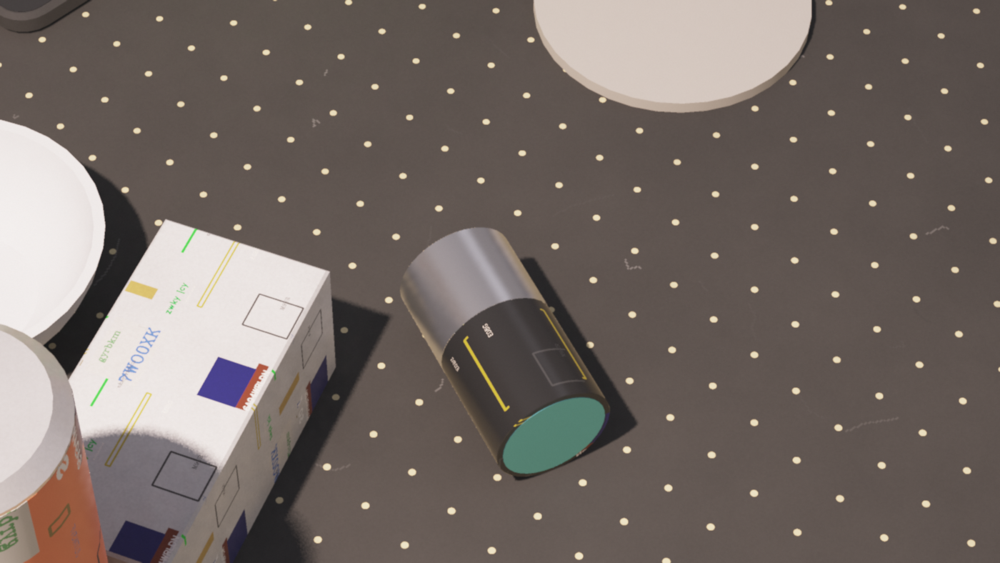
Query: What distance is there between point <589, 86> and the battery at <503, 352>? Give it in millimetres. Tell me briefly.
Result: About 128 mm apart.
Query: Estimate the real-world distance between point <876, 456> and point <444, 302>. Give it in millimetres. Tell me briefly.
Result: About 123 mm apart.
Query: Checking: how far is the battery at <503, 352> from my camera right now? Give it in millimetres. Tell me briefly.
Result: 654 mm from the camera.
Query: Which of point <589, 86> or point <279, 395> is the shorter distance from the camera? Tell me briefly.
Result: Point <279, 395> is nearer.
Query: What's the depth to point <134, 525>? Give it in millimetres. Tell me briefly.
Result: Approximately 606 mm.
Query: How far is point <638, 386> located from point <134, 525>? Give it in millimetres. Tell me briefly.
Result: Best guess: 152 mm.
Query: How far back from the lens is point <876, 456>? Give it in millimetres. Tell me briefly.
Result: 675 mm or so.
